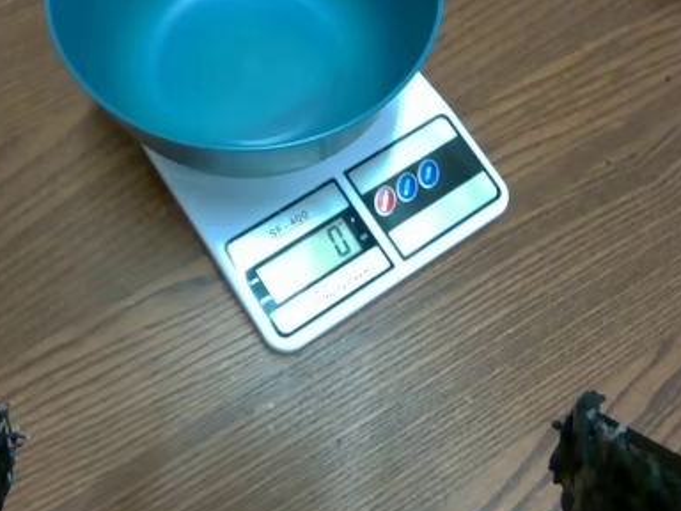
The fingertips will meet the blue bowl at pixel (245,20) after a gripper-frame move of 0.025 meters left, 0.038 meters up and 0.255 meters forward.
Along where the gripper points, the separation between its tips and the white scale at pixel (323,231) is 0.191 meters.
Measured against the claw, the red button at pixel (387,197) lies right.
To line the gripper up with the white scale at pixel (323,231), it needs to move 0.016 meters right.
Measured along the approach axis, the fingertips are short of the red button at pixel (387,197) by 0.206 meters.
